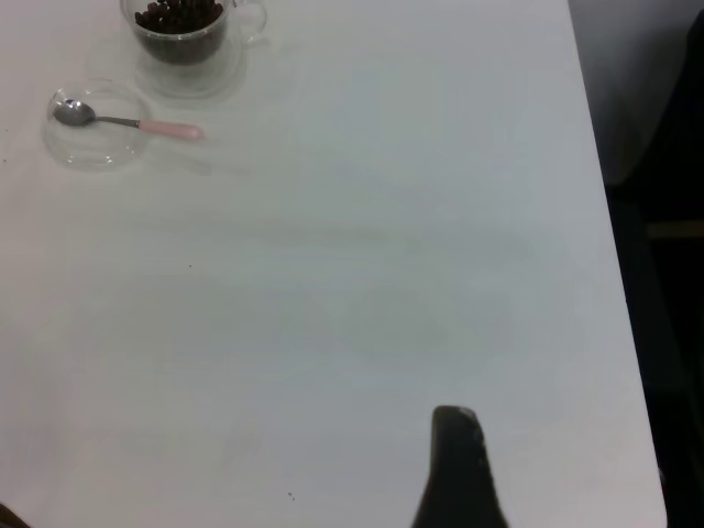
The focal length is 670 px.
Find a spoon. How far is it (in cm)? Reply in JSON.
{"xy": [72, 112], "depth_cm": 55.8}
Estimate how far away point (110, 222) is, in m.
0.516
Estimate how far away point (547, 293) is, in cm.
50.9
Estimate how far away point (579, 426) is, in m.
0.461
